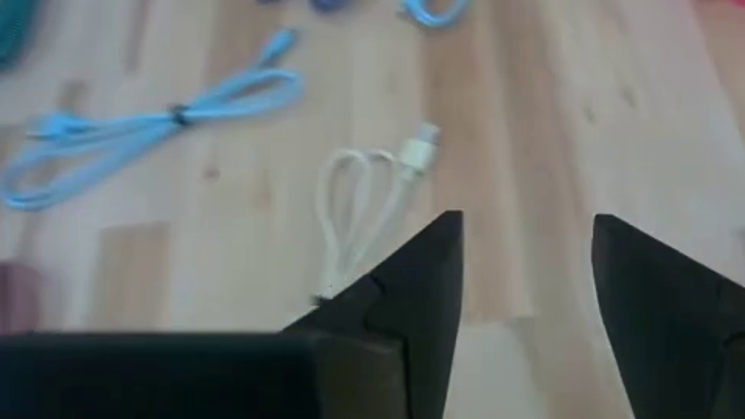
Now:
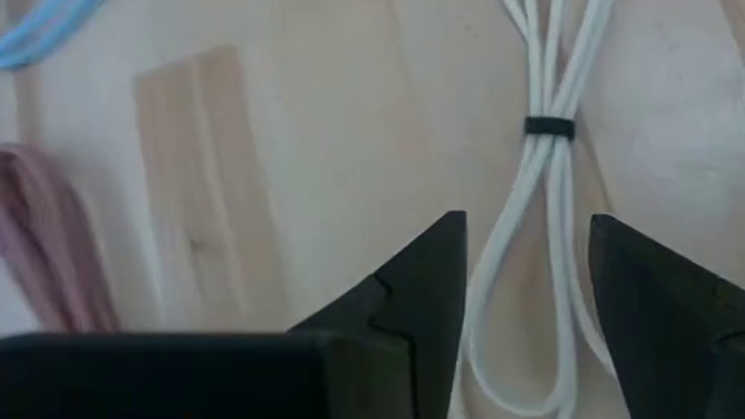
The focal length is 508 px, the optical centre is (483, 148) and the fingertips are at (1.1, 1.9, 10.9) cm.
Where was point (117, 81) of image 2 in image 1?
[89, 231]
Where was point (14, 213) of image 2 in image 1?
[0, 302]
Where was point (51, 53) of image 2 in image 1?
[53, 207]
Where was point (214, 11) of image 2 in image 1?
[165, 200]
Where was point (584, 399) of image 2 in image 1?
out of view
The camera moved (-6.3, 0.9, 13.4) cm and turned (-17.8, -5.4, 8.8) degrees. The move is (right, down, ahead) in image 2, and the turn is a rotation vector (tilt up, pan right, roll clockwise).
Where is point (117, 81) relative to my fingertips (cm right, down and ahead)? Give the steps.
In image 1: (89, 231)
Lens distortion: small
Without the rotation = (89, 231) rotated by (17.8, 5.4, -8.8) degrees = (171, 124)
Shift in x = 171 - 117 = 54 px
Pixels from centre = 171 - 483 = -312 px
Depth = (focal length * move right - pixels from centre * move ahead) / shift = (508 * (-6.3) - (-312) * 13.4) / 54 = (-3200.4 - (-4180.8)) / 54 = 980.4 / 54 = 18.2 cm
Right of the camera: about -13.3 cm
Down from the camera: about -2.4 cm
From the fingertips = (right, down, depth) - fingertips = (-13.3, -2.4, 18.2) - (1.1, 1.9, 10.9) = (-14.4, -4.3, 7.3) cm
Between the fingers? no
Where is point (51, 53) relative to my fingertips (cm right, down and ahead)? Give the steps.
In image 1: (53, 207)
Lens distortion: small
Without the rotation = (53, 207) rotated by (17.8, 5.4, -8.8) degrees = (133, 107)
Shift in x = 133 - 51 = 82 px
Pixels from centre = 133 - 483 = -350 px
Depth = (focal length * move right - pixels from centre * move ahead) / shift = (508 * (-6.3) - (-350) * 13.4) / 82 = (-3200.4 - (-4690)) / 82 = 1489.6 / 82 = 18.2 cm
Right of the camera = (x - centre x) * depth / focal length = (51 - 483) * 18.2 / 508 = -15.5 cm
Down from the camera = (y - centre y) * depth / focal length = (53 - 148) * 18.2 / 508 = -3.4 cm
From the fingertips = (right, down, depth) - fingertips = (-15.5, -3.4, 18.2) - (1.1, 1.9, 10.9) = (-16.6, -5.3, 7.3) cm
Between the fingers? no
